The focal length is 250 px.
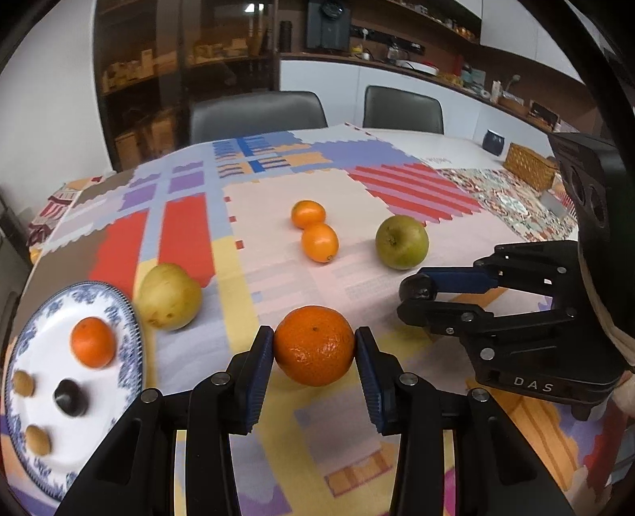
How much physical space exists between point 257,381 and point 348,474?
0.289 feet

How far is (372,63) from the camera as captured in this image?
2.995ft

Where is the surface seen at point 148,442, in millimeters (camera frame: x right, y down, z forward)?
(-46, 49, 41)

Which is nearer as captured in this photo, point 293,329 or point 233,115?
point 293,329

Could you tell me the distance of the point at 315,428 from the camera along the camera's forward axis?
120 millimetres

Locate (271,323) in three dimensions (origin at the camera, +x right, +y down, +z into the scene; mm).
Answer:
(-33, 47, 173)

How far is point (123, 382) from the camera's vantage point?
11.2 centimetres

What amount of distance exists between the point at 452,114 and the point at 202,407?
6.087 ft

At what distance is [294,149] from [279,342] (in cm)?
42.3

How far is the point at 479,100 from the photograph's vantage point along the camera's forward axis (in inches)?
50.09

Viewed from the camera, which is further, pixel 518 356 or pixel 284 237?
pixel 284 237

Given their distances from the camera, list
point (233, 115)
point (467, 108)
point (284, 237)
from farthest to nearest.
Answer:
point (467, 108) → point (233, 115) → point (284, 237)

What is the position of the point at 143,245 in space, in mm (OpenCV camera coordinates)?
(-195, -16, 228)

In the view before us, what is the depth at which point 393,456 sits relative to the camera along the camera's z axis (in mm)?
106

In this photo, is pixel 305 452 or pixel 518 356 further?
pixel 305 452

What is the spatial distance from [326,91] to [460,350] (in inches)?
45.37

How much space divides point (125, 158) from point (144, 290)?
120.4 centimetres

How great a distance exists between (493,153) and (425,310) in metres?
0.941

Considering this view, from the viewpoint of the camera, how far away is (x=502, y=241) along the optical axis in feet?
0.894

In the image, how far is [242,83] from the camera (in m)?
0.932

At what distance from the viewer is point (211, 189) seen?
32.0cm

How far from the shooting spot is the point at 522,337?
8.2 cm

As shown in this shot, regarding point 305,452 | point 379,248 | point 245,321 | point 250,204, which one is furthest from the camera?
point 250,204
